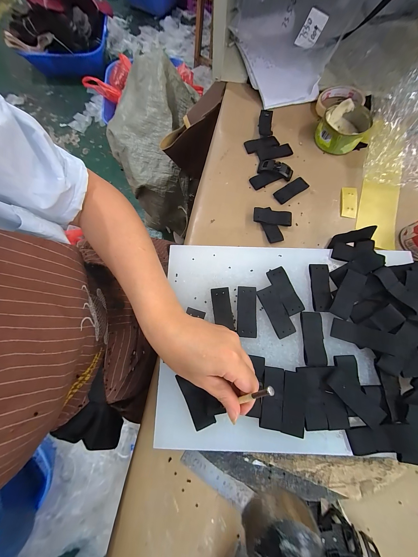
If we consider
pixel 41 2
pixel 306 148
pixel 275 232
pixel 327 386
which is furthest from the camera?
pixel 41 2

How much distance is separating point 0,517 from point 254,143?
120.0cm

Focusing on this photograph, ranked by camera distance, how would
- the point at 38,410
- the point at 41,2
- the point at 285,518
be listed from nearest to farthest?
the point at 285,518, the point at 38,410, the point at 41,2

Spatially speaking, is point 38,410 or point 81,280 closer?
point 38,410

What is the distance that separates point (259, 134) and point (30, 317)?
0.477m

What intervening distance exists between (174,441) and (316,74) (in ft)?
2.305

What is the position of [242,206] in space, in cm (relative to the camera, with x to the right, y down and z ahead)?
(6.0, -12.9, 34.5)

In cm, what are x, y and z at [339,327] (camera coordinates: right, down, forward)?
(17.1, 6.4, 25.2)

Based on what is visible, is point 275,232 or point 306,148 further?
point 306,148

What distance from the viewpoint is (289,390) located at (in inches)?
9.12

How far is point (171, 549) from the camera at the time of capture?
224mm

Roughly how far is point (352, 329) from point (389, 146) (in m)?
0.378

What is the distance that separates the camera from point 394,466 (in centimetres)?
23.6

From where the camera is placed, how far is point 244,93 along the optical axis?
0.428 metres

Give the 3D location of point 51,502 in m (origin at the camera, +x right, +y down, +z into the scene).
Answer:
(-0.606, 0.864, 0.744)

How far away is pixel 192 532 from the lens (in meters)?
0.230

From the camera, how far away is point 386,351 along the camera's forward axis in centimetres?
23.0

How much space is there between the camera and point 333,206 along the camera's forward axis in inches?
13.88

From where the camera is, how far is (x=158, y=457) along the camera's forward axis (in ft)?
0.805

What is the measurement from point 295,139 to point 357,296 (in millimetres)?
341

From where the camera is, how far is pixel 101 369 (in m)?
0.292

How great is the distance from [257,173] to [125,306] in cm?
33.9
